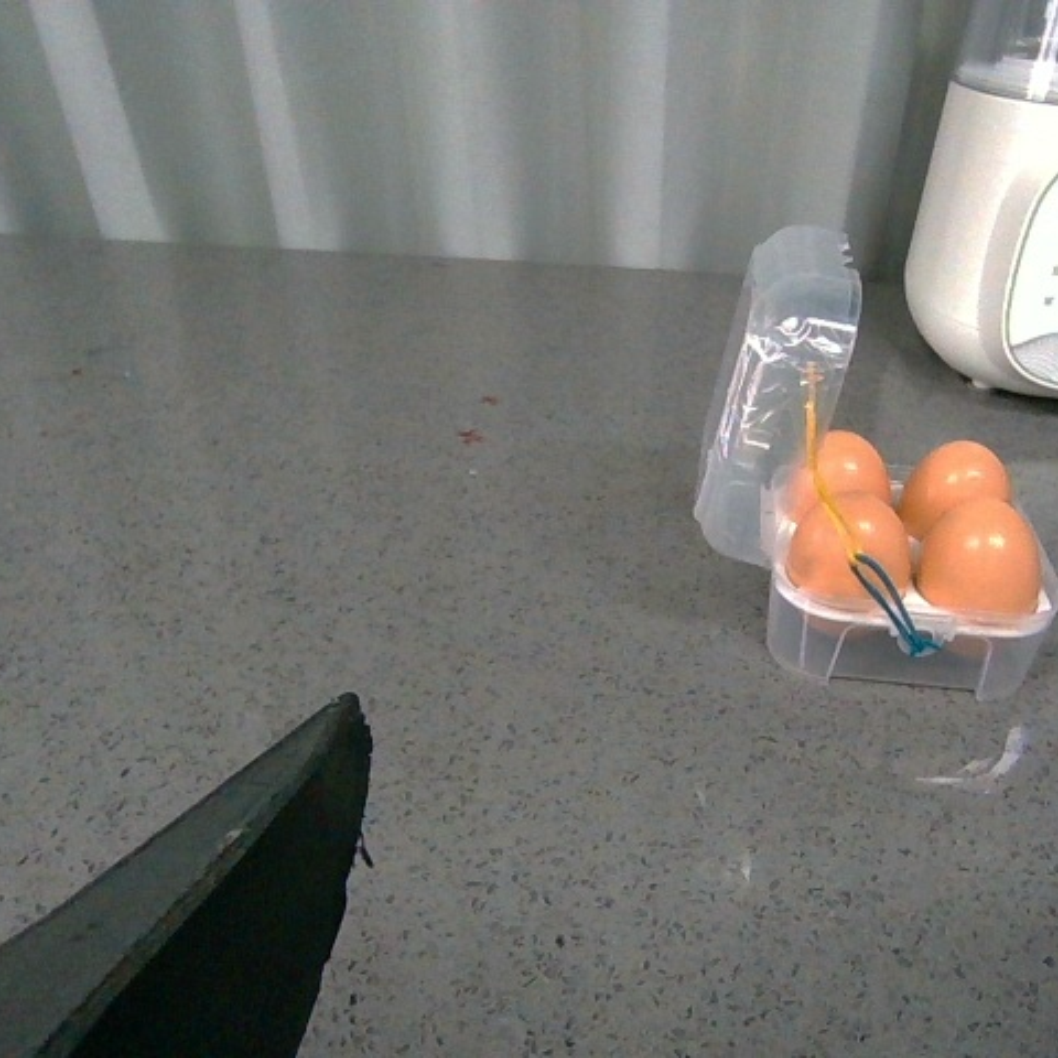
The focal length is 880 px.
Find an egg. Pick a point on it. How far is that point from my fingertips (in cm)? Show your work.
Where the fingertips would meet: pixel (725, 728), depth: about 10.2 cm
Egg: pixel (981, 556), depth: about 29.2 cm
Forward = object depth - fingertip depth = 29.2 - 10.2 = 19.0 cm
Right of the fingertips: about 10.2 cm
Down from the fingertips: about -1.7 cm
Distance = sqrt(forward^2 + right^2 + down^2) = sqrt(19.0^2 + 10.2^2 + (-1.7)^2) = 21.6 cm
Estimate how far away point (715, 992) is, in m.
0.217
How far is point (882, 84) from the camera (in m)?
0.678
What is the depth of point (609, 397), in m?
0.518
